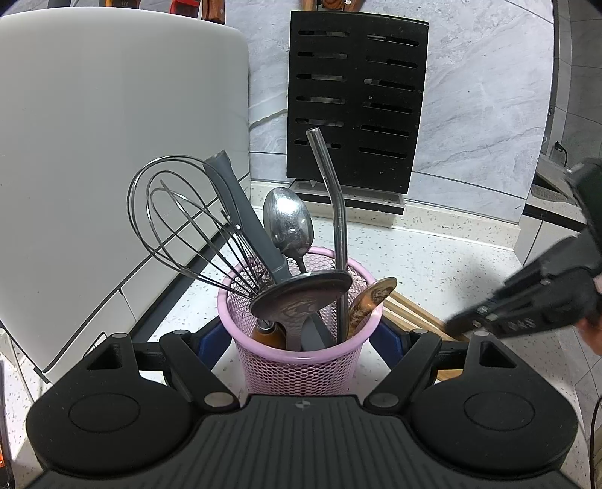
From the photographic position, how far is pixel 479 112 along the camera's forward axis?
28.8cm

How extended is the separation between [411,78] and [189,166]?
0.876 ft

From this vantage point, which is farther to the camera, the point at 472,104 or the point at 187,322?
the point at 472,104

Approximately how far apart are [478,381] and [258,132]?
1.414 ft

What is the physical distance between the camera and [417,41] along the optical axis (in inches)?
9.09

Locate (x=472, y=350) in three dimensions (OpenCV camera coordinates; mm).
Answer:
(57, 32, 75)

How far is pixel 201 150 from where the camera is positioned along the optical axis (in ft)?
0.900

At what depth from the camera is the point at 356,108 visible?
301 millimetres

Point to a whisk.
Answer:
[177,222]

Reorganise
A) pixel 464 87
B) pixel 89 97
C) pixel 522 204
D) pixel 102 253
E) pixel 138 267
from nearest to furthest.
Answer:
1. pixel 89 97
2. pixel 102 253
3. pixel 138 267
4. pixel 464 87
5. pixel 522 204

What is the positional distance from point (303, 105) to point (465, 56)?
0.240 metres

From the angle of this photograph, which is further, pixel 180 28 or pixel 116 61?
pixel 180 28

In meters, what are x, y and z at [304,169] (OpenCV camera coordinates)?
(0.009, -0.109, 0.365)

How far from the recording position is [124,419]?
46mm

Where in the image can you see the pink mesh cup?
(301, 350)

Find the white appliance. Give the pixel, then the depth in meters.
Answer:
(94, 151), 0.143 meters

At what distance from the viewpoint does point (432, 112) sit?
0.314m

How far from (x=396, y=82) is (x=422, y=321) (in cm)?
26.3

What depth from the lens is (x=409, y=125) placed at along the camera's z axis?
0.290 meters

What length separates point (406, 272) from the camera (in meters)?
0.311

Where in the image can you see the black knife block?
[357,102]
